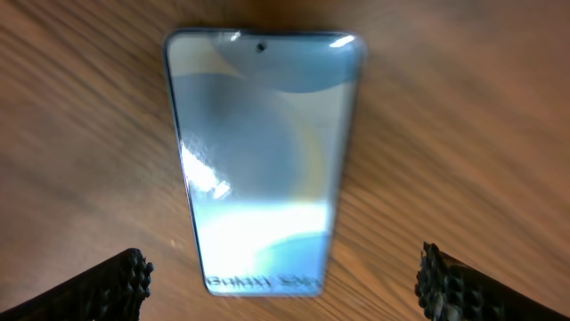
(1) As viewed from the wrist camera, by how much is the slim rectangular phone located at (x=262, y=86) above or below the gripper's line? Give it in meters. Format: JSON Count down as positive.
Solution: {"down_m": -0.048}
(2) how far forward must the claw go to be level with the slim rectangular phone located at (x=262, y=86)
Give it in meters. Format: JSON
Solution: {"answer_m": 0.047}
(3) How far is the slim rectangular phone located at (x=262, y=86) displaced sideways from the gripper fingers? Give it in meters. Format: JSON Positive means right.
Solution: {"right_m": -0.009}
